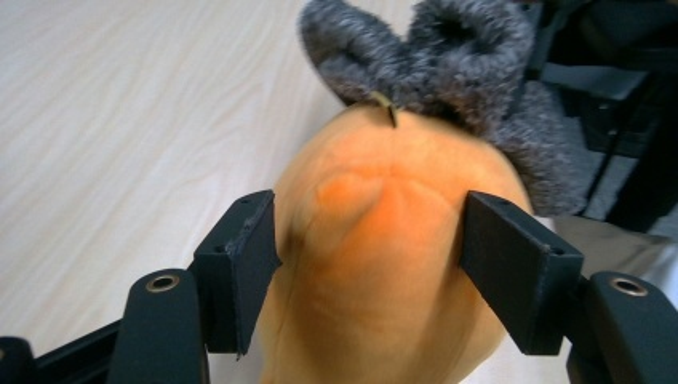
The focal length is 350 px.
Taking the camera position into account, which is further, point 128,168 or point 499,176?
point 128,168

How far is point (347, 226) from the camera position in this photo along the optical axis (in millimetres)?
106

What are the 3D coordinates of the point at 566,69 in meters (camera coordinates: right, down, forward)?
(0.844, -0.454, 1.277)

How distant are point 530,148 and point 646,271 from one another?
258mm

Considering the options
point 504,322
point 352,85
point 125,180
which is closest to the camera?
point 504,322

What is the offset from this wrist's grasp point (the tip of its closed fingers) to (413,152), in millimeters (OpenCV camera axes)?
(15, -20, 1)

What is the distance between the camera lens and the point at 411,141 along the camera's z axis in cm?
11.7

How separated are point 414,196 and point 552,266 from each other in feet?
0.126

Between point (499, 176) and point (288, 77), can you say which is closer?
point (499, 176)

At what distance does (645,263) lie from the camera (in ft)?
0.985

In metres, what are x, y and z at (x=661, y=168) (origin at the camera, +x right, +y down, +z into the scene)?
(0.364, -0.026, 0.390)

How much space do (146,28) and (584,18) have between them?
1.388ft

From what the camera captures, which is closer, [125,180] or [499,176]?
[499,176]

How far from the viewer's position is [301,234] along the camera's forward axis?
0.301ft

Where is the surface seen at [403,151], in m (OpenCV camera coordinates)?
(0.021, -0.013, 0.114)

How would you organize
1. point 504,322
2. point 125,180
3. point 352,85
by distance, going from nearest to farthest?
point 504,322, point 352,85, point 125,180

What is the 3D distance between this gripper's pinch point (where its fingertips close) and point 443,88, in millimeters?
50

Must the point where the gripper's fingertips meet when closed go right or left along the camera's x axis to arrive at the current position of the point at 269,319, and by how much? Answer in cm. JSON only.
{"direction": "left", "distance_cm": 3.0}

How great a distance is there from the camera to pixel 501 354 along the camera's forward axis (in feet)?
0.589

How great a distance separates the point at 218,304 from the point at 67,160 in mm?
258

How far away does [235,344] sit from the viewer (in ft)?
0.232

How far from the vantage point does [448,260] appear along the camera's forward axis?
9.3cm

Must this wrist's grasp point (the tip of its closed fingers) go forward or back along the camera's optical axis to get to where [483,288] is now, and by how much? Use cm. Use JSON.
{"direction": "back", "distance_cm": 2.6}

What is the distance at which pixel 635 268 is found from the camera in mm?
299

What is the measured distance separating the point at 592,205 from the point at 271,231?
1.237 metres

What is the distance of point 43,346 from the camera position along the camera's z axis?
17.9 centimetres

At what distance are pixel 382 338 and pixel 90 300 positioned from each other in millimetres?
177
